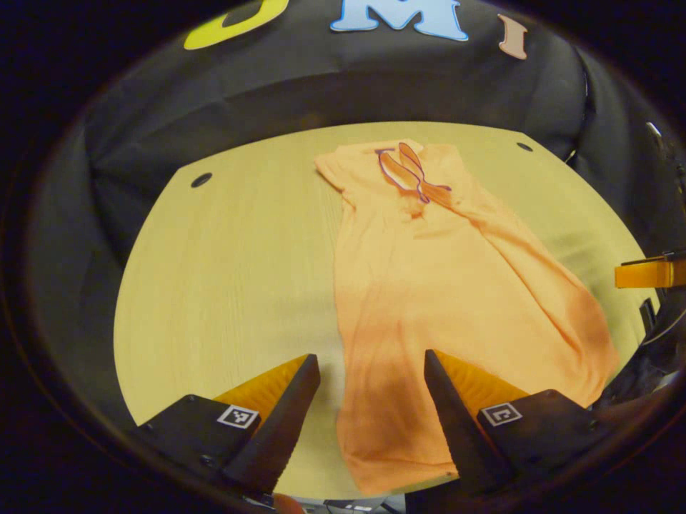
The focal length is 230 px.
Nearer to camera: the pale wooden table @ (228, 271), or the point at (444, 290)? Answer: the point at (444, 290)
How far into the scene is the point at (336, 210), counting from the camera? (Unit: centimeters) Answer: 31.4 centimeters
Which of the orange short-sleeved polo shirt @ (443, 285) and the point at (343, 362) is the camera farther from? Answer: the orange short-sleeved polo shirt @ (443, 285)
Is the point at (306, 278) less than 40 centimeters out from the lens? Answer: yes
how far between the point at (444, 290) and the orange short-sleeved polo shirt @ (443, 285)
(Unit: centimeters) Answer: 0.7 centimeters
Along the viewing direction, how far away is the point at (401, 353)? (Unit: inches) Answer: 7.1 inches
